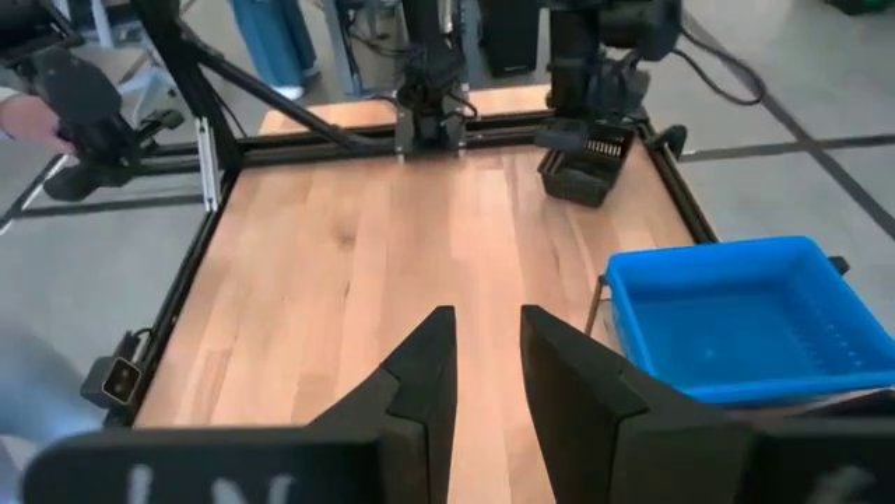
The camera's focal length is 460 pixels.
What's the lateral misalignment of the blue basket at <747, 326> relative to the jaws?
224 mm to the right, approximately.

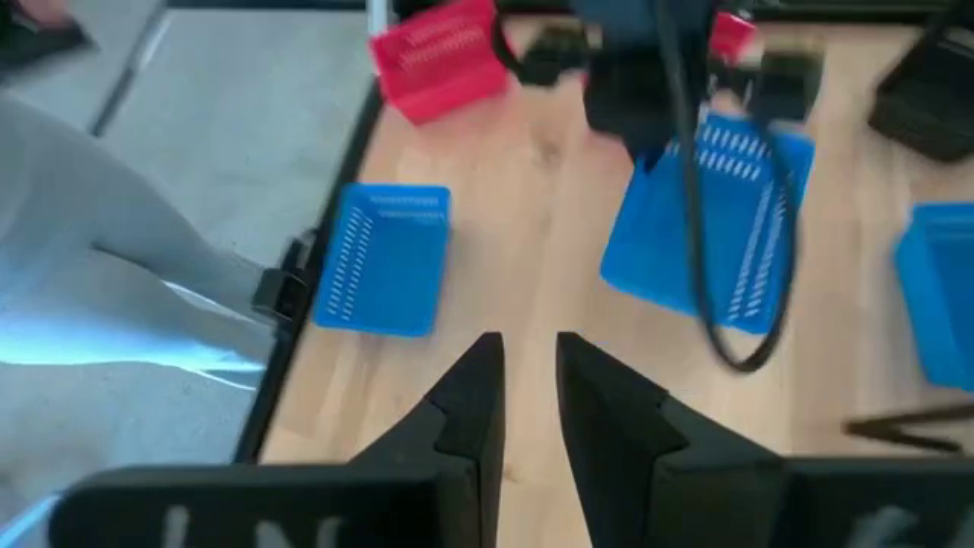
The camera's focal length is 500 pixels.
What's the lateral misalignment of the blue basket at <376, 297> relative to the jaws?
130 mm to the left, approximately.

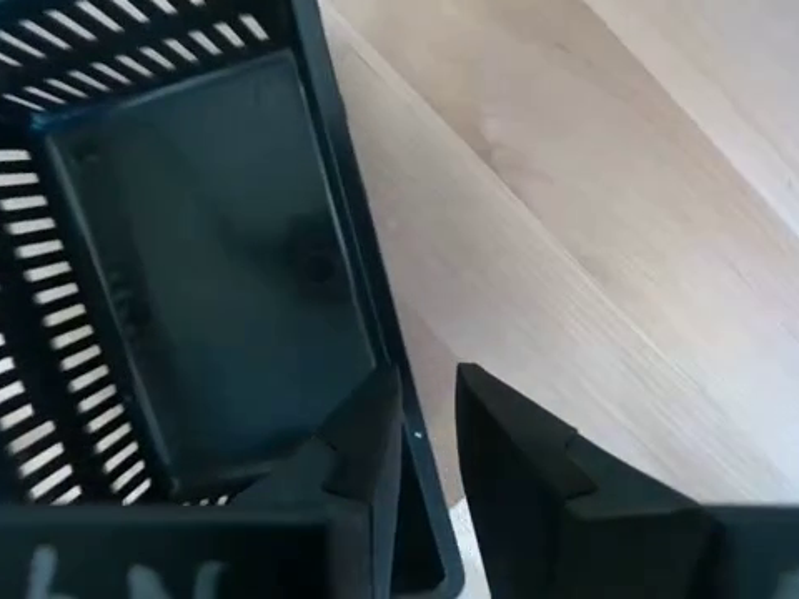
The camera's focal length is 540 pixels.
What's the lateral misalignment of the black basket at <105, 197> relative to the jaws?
98 mm to the left, approximately.

